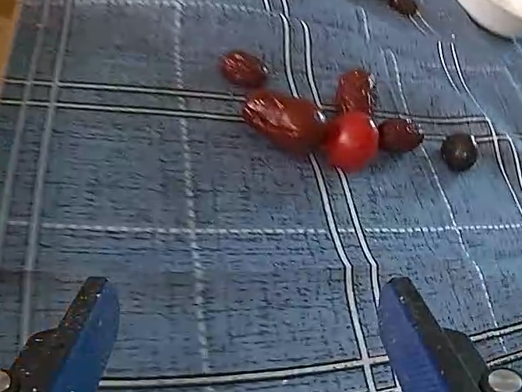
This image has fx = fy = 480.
Turn this picture through a half turn: is the red cherry tomato located at 353,135 then on the right or left of it?
left
Nudging the red cherry tomato located at 353,135 so it sits nearer the image's vertical centre line means moving it which way, right or left?
left
What sign is the small date located at 357,93's horizontal offset from centre if rightward counts as positive, negative or positive?
positive
